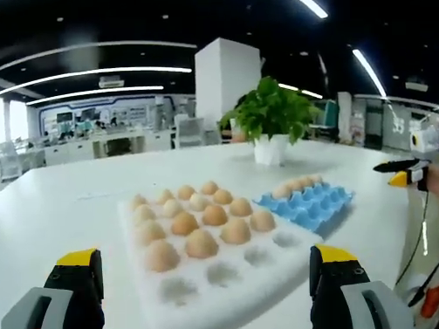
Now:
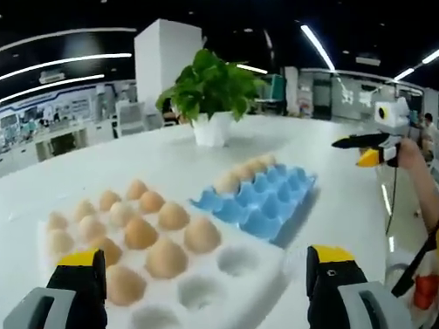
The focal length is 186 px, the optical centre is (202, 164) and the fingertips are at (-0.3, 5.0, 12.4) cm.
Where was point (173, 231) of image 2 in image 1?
[241, 217]
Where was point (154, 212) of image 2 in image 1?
[226, 204]
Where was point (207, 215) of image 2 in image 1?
[267, 210]
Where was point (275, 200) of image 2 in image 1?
[317, 207]
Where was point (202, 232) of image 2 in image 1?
[264, 218]
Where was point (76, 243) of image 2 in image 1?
[159, 219]
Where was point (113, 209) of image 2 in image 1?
[193, 198]
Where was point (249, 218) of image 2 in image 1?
[297, 216]
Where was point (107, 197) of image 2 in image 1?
[185, 190]
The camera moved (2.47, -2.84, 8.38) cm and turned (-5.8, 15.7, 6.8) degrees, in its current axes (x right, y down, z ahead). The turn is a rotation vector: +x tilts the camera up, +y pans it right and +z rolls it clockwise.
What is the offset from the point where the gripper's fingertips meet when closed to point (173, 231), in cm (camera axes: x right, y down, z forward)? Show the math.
Same point in image 1: (241, 217)
Lens distortion: small
Corrected for the turn = (241, 217) rotated by (5.8, -15.7, -6.8) degrees = (194, 194)
Shift in y = 194 - 231 = -37 px
Pixels from centre = 194 - 164 = 30 px
Depth = (focal length * move down - pixels from centre * move ahead) / shift = (186 * (-2.84) - 30 * 8.38) / (-37) = (-528.24 - 251.4) / (-37) = -779.64 / (-37) = 21.1 cm
Right of the camera ≈ -3.5 cm
Down from the camera ≈ 8.1 cm
From the fingertips = (right, down, depth) - fingertips = (-3.5, 8.1, 21.1) - (-0.3, 5.0, 12.4) = (-3.2, 3.1, 8.7) cm
Would closing now pinch that exact spot? no
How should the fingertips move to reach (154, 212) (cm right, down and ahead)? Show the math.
Same point in image 1: (226, 204)
Lens distortion: small
Corrected for the turn = (226, 204) rotated by (5.8, -15.7, -6.8) degrees = (178, 185)
Shift in y = 185 - 212 = -27 px
Pixels from centre = 185 - 164 = 21 px
Depth = (focal length * move down - pixels from centre * move ahead) / shift = (186 * (-2.84) - 21 * 8.38) / (-27) = (-528.24 - 175.98) / (-27) = -704.22 / (-27) = 26.1 cm
Right of the camera ≈ -7.0 cm
Down from the camera ≈ 7.1 cm
From the fingertips = (right, down, depth) - fingertips = (-7.0, 7.1, 26.1) - (-0.3, 5.0, 12.4) = (-6.7, 2.1, 13.7) cm
Would closing now pinch that exact spot? no
